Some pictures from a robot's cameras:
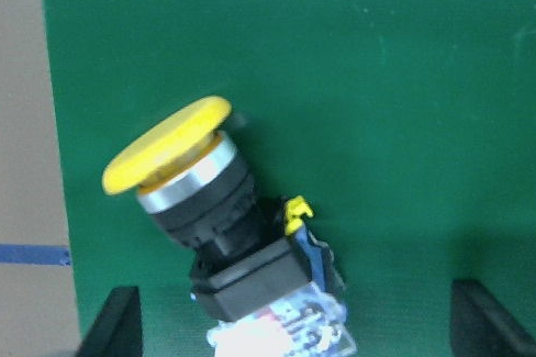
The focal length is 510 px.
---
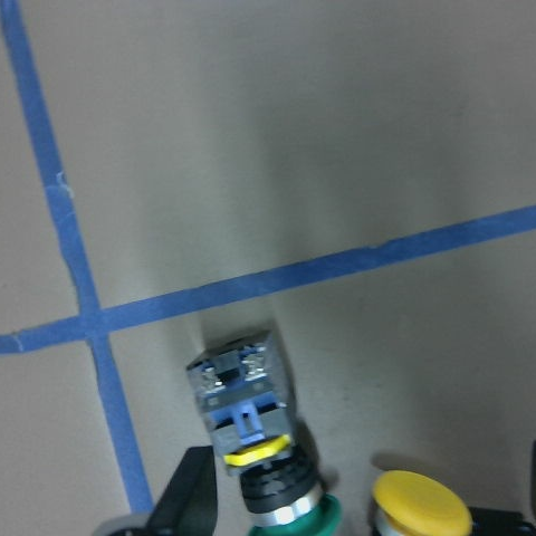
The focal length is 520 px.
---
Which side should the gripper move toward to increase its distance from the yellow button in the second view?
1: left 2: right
1
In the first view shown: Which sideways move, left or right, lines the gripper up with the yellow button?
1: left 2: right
1
